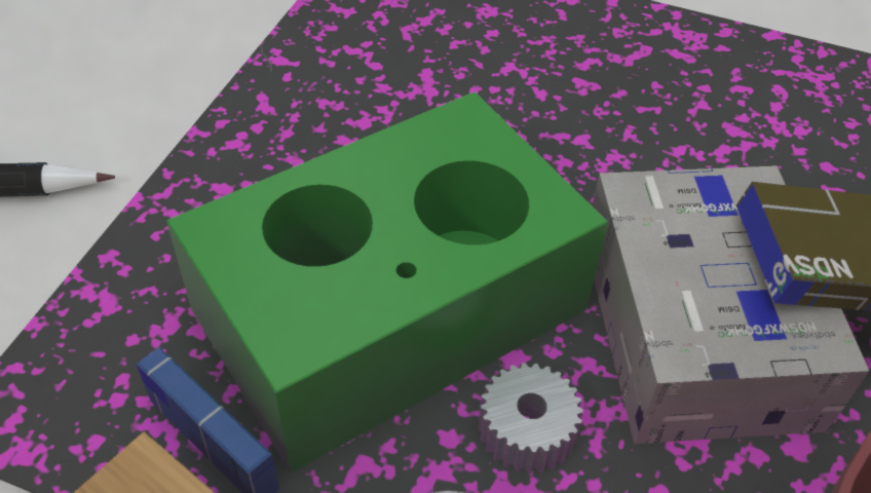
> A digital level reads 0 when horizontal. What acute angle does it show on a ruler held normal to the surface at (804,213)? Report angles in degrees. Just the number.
78
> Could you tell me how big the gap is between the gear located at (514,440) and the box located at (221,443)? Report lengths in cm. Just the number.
6.7
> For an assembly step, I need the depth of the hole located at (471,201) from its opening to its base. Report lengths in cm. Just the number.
3.7
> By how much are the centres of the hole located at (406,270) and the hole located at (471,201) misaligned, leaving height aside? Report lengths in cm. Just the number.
3.7
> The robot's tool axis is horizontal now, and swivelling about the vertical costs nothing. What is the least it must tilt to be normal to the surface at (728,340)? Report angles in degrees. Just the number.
90
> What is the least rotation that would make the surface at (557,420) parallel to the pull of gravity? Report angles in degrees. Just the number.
90
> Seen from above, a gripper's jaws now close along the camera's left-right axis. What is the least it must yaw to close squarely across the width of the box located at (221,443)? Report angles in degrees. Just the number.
49
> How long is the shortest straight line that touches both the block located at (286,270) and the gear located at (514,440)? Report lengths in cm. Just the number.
1.1
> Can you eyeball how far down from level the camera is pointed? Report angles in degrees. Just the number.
50
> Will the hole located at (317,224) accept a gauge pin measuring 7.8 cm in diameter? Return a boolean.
false
